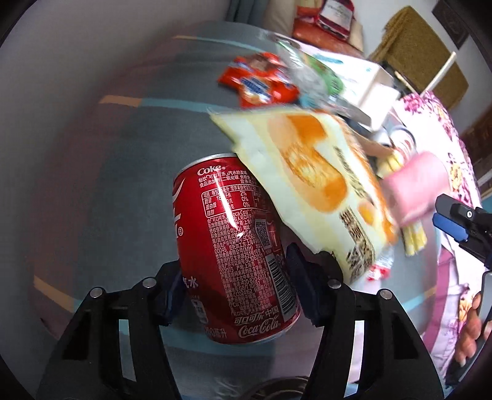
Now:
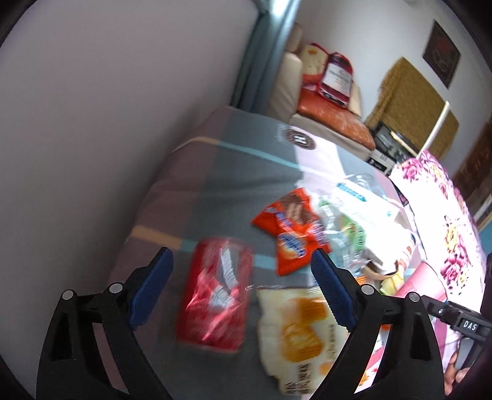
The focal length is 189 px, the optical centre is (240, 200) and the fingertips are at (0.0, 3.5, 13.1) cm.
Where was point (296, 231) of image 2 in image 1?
[259, 75]
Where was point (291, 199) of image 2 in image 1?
[256, 56]
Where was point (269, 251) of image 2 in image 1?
[232, 102]
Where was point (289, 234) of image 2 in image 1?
[251, 77]
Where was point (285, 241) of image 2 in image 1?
[247, 85]
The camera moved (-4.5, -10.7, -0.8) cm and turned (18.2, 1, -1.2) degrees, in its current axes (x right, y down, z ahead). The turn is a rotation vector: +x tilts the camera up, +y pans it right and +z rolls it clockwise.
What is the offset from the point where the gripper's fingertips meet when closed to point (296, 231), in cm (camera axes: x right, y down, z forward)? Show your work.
Same point in image 1: (259, 75)
Lens distortion: too large to triangulate
Depth by eye ≈ 20.9 cm
Right of the camera ≈ 6.4 cm
Down from the camera ≈ 3.6 cm
Offset = (right, down, depth) − fingertips = (6.4, 3.6, 20.9) − (0.0, 3.5, 13.1) = (6.4, 0.1, 7.8) cm
Is that point where the fingertips would close? no
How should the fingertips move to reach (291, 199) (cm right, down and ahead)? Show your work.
Same point in image 1: (256, 56)
Lens distortion: too large to triangulate
Depth by eye ≈ 23.5 cm
Right of the camera ≈ 6.5 cm
Down from the camera ≈ -0.2 cm
Offset = (right, down, depth) − fingertips = (6.5, -0.2, 23.5) − (0.0, 3.5, 13.1) = (6.5, -3.7, 10.4) cm
Is that point where the fingertips would close? no
